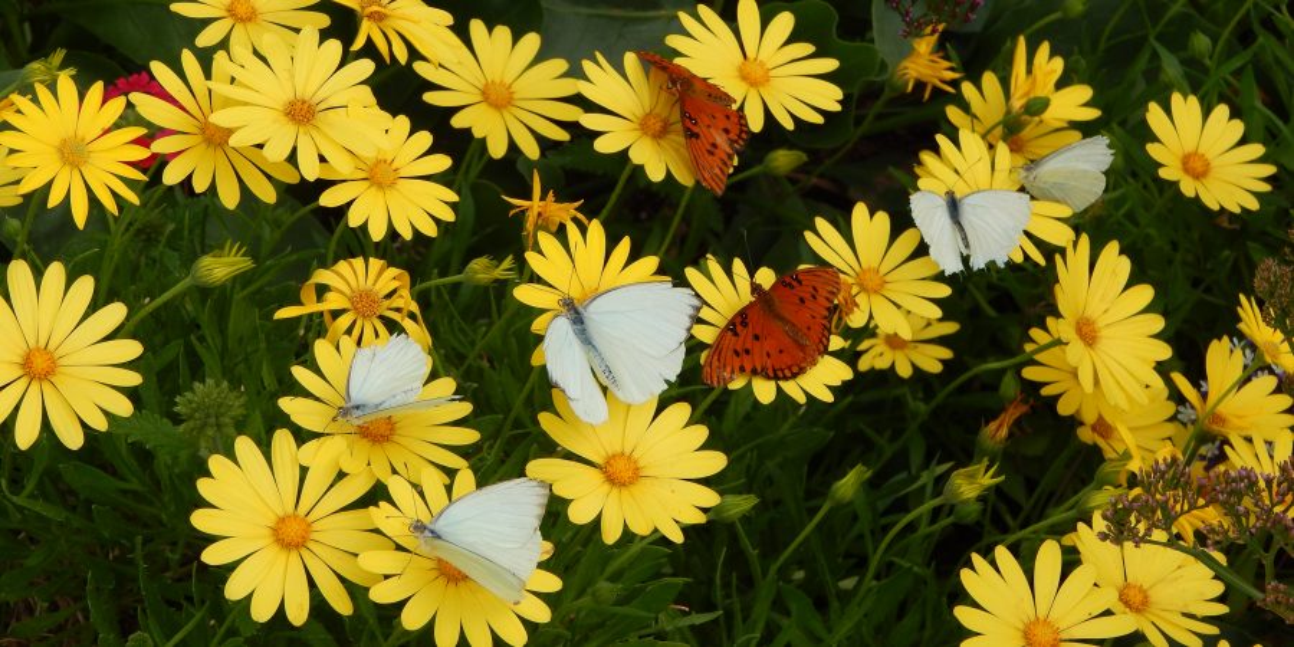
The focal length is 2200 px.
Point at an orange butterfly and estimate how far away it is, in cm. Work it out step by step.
Position in the image: (705, 122)
Opposite edges: (650, 52), (726, 183)
Span in pixels = √((726 - 650)² + (183 - 52)²) = 151 px
Physical span ≈ 5.1 cm
Distance = focal length × physical span / span in pixels = 2200 × 5.1 / 151 = 74.3 cm
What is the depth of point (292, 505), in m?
0.614
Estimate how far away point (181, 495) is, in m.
0.682
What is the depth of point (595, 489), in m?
0.646
